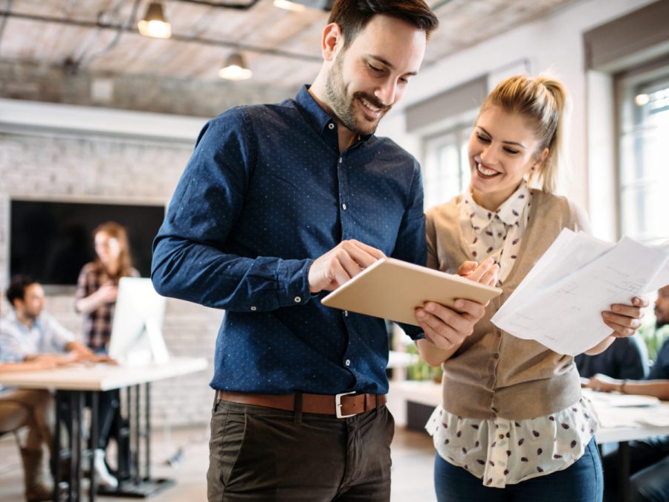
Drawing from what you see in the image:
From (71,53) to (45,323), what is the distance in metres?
2.47

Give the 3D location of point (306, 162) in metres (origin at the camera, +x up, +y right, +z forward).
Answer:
(0.16, -0.05, 1.35)

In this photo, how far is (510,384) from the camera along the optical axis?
1.55m

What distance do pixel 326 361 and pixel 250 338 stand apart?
139 mm

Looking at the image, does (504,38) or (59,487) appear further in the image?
(504,38)

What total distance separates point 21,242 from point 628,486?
5.45 metres

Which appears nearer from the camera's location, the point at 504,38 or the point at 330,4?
the point at 330,4

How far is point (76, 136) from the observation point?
21.7ft

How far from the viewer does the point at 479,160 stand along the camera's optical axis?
5.49ft

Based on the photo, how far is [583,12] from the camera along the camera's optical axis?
4891 millimetres

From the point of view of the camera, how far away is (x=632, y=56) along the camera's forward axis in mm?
4588

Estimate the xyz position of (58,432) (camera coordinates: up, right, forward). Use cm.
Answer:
(-94, -144, 375)

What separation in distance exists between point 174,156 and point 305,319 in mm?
6079

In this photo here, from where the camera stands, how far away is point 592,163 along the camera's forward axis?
15.9 ft

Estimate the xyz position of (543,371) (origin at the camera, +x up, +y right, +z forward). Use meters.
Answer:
(-0.26, 0.45, 1.55)

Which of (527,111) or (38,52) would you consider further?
(38,52)

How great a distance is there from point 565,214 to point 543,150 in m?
0.17

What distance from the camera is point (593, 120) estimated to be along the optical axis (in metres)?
4.87

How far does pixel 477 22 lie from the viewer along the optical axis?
211 inches

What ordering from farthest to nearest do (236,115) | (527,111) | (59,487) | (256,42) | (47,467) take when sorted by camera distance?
(256,42)
(47,467)
(59,487)
(527,111)
(236,115)

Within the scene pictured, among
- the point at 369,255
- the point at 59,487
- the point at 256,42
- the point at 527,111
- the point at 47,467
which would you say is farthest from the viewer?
the point at 256,42

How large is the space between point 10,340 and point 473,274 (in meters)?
4.23

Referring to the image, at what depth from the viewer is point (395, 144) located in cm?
155
